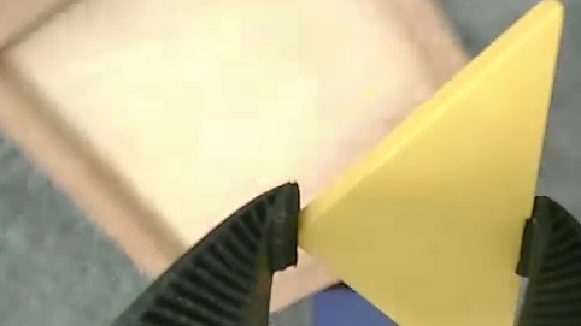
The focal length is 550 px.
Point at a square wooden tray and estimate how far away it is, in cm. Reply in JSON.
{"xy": [233, 29], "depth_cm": 15.9}
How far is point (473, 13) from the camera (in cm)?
16.1
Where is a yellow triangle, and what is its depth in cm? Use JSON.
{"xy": [421, 221], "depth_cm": 12.0}
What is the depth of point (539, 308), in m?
0.091
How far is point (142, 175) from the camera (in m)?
0.175
